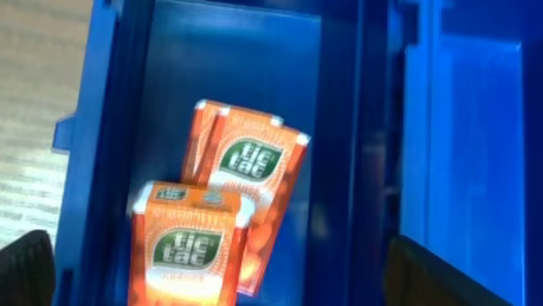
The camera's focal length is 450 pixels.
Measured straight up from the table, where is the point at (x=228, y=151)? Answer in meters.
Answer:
It's 0.038 m up.
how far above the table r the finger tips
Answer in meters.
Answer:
The tips are 0.106 m up.
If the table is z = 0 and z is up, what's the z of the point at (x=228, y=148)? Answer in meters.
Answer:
Its height is 0.038 m.
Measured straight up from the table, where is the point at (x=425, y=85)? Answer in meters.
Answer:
Its height is 0.083 m.
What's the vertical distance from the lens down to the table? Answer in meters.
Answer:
It's 0.207 m up.
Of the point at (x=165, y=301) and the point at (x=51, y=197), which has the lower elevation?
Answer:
The point at (x=51, y=197) is lower.
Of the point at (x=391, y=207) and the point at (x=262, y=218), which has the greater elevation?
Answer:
It's the point at (x=391, y=207).
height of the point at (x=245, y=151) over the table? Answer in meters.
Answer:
It's 0.038 m up.
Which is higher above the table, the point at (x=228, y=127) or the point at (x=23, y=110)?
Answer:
The point at (x=228, y=127) is higher.
